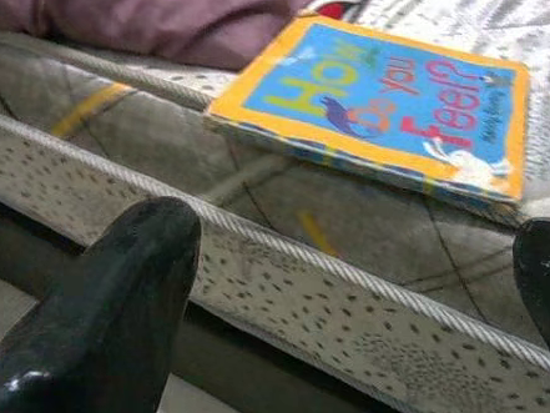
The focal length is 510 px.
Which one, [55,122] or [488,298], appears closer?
[488,298]

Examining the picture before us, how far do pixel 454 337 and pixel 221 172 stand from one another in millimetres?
188

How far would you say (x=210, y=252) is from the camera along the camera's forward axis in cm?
40.5

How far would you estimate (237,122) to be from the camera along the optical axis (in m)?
0.310

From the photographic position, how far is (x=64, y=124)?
16.52 inches

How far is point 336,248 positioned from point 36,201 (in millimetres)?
346

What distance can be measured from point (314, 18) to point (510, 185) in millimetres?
229

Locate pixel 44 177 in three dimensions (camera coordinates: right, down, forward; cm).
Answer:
(-21.0, -2.7, 48.4)

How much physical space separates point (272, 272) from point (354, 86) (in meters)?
0.146

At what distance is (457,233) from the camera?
281 mm

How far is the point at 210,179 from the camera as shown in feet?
1.187

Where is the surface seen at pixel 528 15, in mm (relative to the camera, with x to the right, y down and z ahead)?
(239, -181, 450)

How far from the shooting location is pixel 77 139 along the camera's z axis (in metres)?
0.419

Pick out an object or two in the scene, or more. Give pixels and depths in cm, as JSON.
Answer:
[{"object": "book", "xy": [378, 104], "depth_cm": 33.1}]

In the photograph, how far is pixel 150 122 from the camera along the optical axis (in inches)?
14.79

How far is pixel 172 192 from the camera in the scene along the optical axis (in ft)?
1.256

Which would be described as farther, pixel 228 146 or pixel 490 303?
pixel 228 146

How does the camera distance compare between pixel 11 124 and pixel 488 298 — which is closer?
pixel 488 298
